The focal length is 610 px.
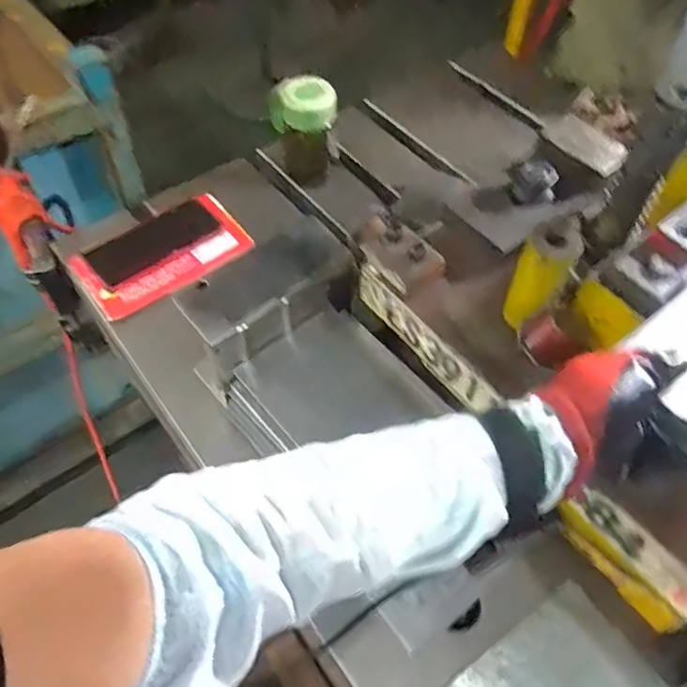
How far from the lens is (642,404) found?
37.3cm

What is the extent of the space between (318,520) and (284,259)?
34.3 cm

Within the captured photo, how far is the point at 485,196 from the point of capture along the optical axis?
60.5cm

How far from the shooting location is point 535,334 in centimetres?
51.2

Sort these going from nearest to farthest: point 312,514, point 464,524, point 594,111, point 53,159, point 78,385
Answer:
point 312,514, point 464,524, point 594,111, point 53,159, point 78,385

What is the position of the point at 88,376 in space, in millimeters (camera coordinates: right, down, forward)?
(-585, 76, 1400)

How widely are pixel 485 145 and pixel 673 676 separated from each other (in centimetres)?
72.1

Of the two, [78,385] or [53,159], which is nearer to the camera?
[53,159]

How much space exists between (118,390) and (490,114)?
1.080m

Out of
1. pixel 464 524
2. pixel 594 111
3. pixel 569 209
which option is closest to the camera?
pixel 464 524

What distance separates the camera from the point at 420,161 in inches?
33.00

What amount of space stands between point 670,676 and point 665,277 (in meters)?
0.326

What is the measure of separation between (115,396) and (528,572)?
1.227m

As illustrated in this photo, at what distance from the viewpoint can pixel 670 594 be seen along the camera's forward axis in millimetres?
449

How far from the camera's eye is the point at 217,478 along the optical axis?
0.996ft

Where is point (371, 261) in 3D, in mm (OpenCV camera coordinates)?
(25, -75, 559)

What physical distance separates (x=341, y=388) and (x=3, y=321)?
803 mm

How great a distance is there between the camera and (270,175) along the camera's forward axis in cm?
84.4

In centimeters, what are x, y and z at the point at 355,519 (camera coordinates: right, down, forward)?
(0.6, 8.6, 29.9)

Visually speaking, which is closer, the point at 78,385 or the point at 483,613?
the point at 483,613

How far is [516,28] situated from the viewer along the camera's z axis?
1.136 metres

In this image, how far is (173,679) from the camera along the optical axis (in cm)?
25.9

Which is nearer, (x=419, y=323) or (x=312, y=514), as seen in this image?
(x=312, y=514)
